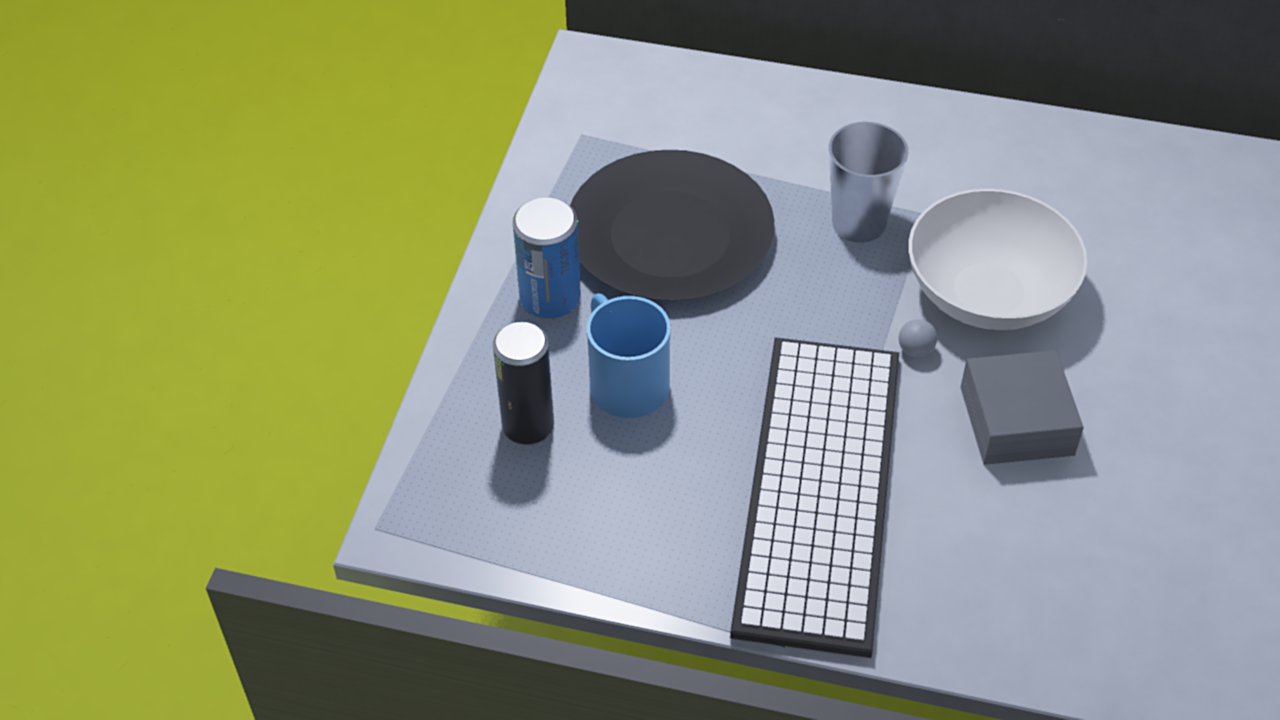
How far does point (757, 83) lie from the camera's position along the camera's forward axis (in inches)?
81.63

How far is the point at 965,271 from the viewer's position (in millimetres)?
1872

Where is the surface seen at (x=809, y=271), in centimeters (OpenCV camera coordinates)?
(18.4, -9.6, 187.8)

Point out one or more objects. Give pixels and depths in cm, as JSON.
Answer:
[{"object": "plate", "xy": [672, 224], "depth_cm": 191.8}, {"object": "keyboard", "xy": [818, 499], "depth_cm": 167.0}]

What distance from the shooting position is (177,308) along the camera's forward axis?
113.95 inches

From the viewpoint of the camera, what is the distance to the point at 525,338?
1.644 metres

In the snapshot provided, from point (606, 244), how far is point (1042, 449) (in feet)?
1.706

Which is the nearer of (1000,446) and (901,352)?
(1000,446)

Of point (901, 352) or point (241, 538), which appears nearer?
point (901, 352)

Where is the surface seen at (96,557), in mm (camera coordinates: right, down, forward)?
(-810, 294, 2581)

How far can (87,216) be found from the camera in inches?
119.38

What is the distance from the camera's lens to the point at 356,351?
2.832 meters

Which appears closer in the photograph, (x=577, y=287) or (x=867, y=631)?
(x=867, y=631)

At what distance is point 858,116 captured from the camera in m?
2.035

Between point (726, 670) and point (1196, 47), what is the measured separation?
105.5 centimetres

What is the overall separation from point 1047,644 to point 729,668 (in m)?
0.922

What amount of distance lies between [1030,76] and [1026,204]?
0.301m

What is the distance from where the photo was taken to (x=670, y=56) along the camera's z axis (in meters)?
2.106
